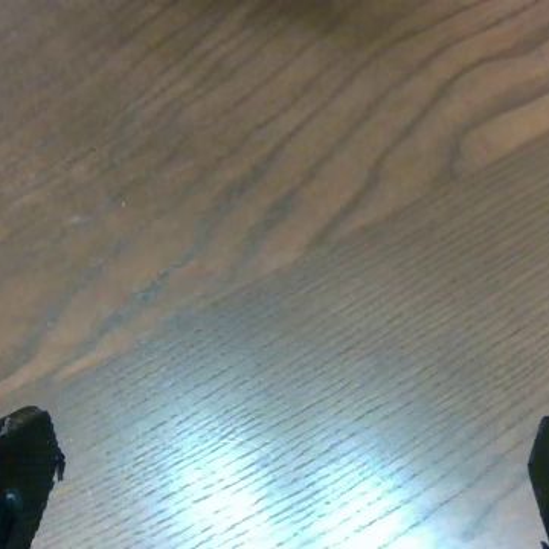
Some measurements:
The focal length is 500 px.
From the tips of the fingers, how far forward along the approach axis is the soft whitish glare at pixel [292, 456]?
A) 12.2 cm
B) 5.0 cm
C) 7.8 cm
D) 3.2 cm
A) 12.2 cm
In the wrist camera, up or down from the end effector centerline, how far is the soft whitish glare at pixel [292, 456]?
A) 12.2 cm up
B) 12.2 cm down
B) 12.2 cm down
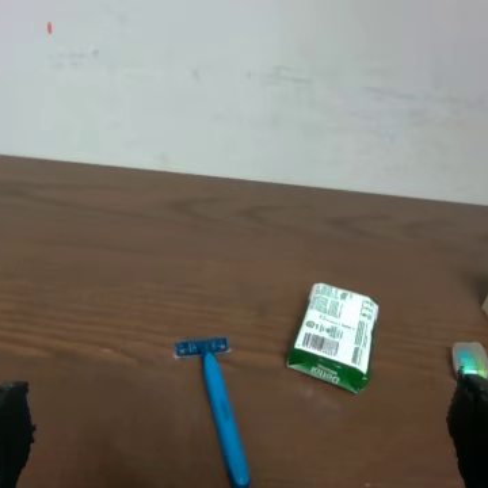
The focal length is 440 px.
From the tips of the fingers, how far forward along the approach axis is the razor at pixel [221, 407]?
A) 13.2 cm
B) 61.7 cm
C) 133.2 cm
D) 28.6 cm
A) 13.2 cm
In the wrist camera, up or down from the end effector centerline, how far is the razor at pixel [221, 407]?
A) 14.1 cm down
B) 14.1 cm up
A) 14.1 cm down
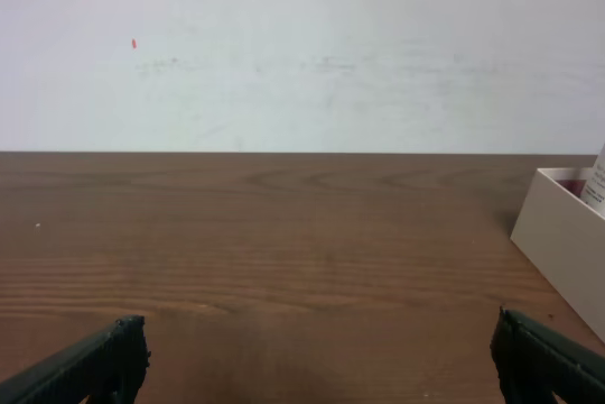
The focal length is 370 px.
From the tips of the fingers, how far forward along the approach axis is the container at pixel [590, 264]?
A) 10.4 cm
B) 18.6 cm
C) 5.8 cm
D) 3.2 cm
B) 18.6 cm
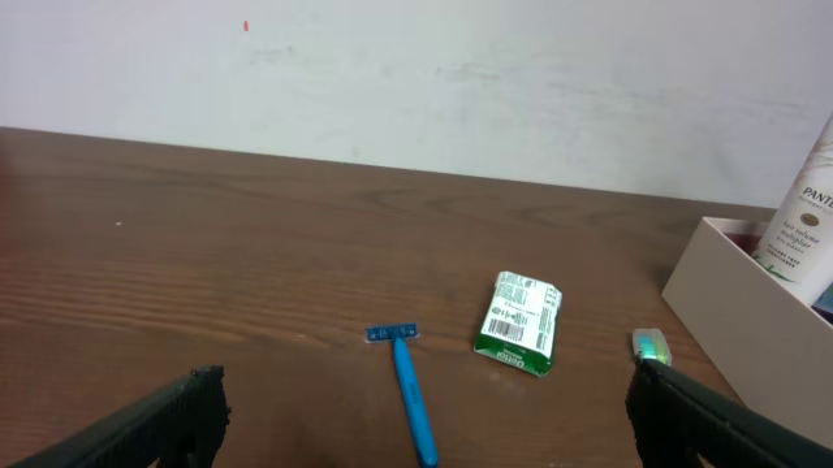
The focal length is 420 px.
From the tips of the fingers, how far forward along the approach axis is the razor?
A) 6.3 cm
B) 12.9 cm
B) 12.9 cm
